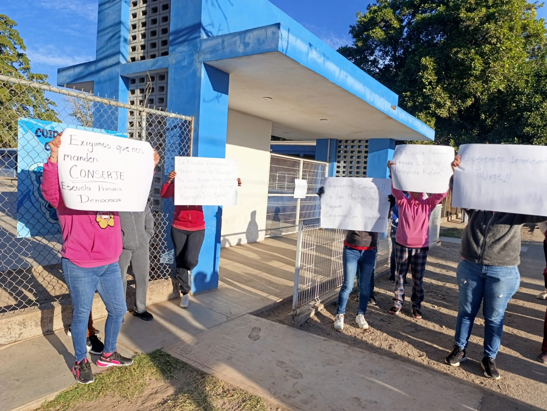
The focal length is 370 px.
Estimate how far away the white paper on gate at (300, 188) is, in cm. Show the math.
Opposite edges: (300, 179), (300, 198)
Real span ≈ 34.8 cm
Apparent span = 198 - 179 = 19 px
Distance = focal length * real span / apparent span = 370 * 34.8 / 19 = 677.7 cm
